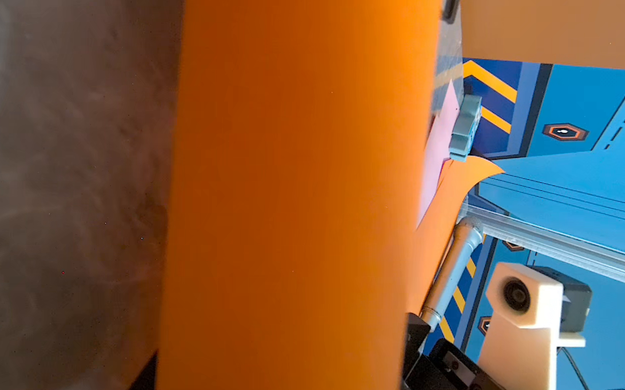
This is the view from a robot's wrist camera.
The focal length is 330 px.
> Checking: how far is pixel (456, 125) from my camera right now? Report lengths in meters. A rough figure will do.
0.43
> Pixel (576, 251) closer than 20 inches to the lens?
no
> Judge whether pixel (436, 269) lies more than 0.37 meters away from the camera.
yes
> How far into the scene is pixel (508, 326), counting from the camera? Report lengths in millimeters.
257
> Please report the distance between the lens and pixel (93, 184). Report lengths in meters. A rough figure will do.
0.07
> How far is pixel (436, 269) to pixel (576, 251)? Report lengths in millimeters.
400
